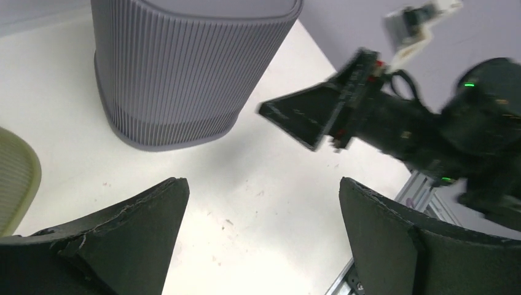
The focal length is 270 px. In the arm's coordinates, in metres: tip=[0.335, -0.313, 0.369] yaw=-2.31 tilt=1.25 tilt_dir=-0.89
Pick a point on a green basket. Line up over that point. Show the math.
Green basket: at (20, 168)
Where the gripper would land: (176, 237)
Offset right in the image ~ -0.228 m
Offset up in the image ~ 0.085 m
Image right, in the arm's axes = (cos(yaw), sin(yaw)) = (cos(-2.31), sin(-2.31)) = (-0.674, -0.739)
Image up, in the arm's axes = (-sin(yaw), cos(yaw)) = (0.739, -0.674)
Move = offset right * image right + offset up * image up = -0.228 * (-0.674, -0.739) + 0.085 * (0.739, -0.674) = (0.216, 0.111) m
Goal = tip + move = (0.335, -0.313) + (0.216, 0.111) = (0.551, -0.202) m
Length of the move = sqrt(0.216**2 + 0.111**2) = 0.243 m
Lined up already (within 0.02 m)? 0.243 >= 0.02, so no
